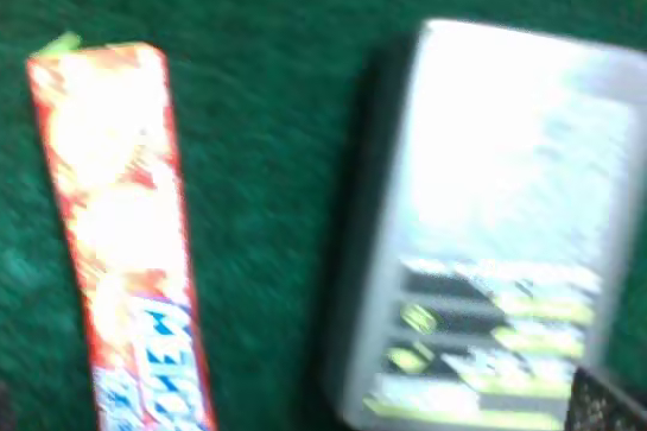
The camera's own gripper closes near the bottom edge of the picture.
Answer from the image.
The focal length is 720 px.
The in-plane displacement between the gripper axis and the slim strawberry-printed red candy pack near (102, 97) amounts to 4 cm to the left and 4 cm up.
From the lens, the slim strawberry-printed red candy pack is about 17 cm away.
